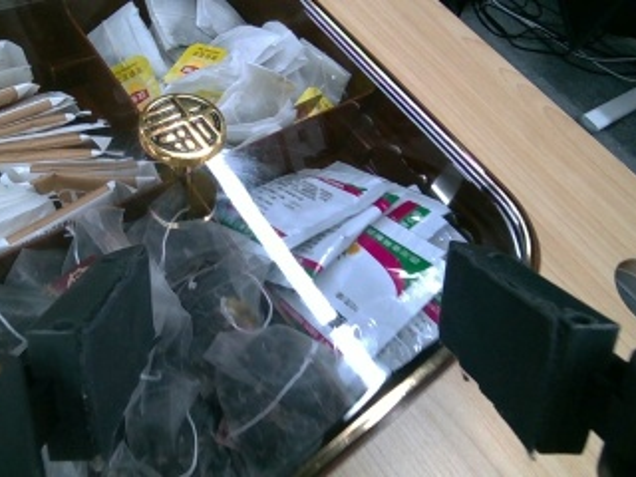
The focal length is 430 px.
the gold knob at <181, 120> grip opening (cm): 3.1
further back: the packet at <311, 197> or the gold knob at <181, 120>: packet
direct distance the packet at <311, 197>–the gold knob at <181, 120> (cm): 8.0
